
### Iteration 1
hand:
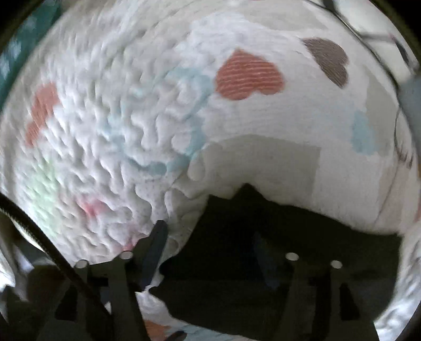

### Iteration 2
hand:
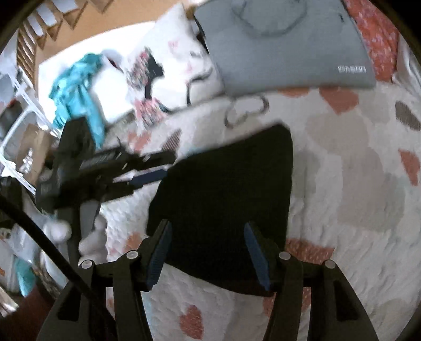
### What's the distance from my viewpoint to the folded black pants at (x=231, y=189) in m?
0.196m

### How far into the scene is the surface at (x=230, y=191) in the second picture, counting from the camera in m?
0.196m

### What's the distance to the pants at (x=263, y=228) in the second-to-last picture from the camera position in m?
0.106m

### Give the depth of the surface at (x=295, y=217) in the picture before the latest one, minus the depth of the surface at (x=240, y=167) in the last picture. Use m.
-0.097m

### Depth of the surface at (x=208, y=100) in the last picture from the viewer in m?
0.423m

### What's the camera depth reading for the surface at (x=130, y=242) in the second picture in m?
0.268m

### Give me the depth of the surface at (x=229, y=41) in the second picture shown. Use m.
0.281m

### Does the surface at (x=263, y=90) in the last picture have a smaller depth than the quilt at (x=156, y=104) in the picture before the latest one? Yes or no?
no

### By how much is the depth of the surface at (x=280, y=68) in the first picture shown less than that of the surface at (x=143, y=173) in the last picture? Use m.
0.103m

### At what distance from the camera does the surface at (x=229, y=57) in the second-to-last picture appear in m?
0.119m

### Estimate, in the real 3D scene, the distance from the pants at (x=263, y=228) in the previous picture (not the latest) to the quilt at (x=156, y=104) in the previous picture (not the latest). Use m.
0.124m

